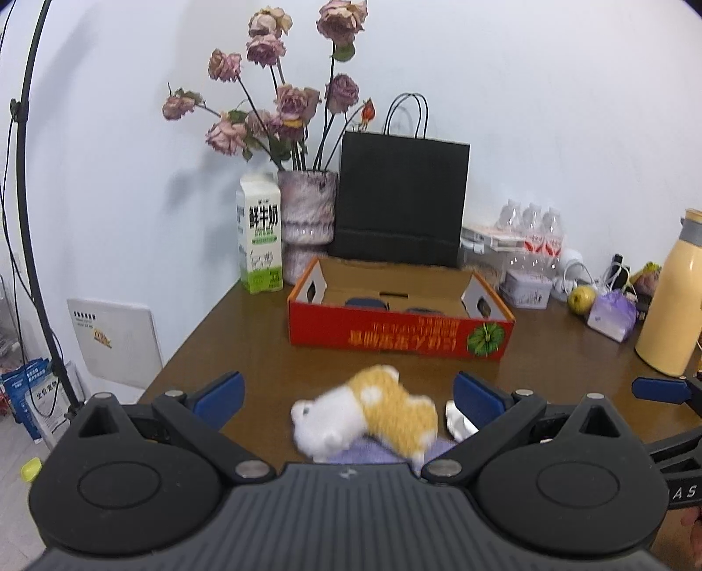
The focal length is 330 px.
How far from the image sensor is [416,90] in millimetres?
628

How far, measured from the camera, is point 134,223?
0.766 metres

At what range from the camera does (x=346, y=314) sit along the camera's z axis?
44.5 centimetres

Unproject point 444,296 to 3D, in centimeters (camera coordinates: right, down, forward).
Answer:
(19.7, 0.6, 66.3)

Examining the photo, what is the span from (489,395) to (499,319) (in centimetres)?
41.6

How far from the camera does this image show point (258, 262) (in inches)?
24.56

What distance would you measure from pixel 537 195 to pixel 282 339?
689 mm

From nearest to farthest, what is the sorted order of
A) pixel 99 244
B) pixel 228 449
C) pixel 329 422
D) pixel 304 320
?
pixel 228 449 < pixel 329 422 < pixel 304 320 < pixel 99 244

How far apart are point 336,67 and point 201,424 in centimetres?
76.8

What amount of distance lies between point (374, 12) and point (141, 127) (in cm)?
66.3

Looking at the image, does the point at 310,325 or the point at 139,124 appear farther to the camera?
the point at 139,124

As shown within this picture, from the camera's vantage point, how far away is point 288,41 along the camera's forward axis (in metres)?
0.589

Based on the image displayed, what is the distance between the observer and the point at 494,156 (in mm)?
674

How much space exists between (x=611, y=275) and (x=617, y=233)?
0.128 metres

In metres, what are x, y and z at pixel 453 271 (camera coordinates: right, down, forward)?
(0.211, -0.045, 0.641)

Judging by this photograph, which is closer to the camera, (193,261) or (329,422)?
(329,422)

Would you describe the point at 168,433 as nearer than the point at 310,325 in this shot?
Yes

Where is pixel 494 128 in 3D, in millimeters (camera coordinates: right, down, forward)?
(341, -389, 649)

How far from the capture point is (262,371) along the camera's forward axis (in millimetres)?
410

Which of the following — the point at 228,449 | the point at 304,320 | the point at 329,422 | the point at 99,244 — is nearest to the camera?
the point at 228,449

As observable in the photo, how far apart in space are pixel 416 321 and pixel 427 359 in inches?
2.50

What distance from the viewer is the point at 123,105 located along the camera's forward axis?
635mm

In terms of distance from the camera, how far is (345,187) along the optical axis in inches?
24.49
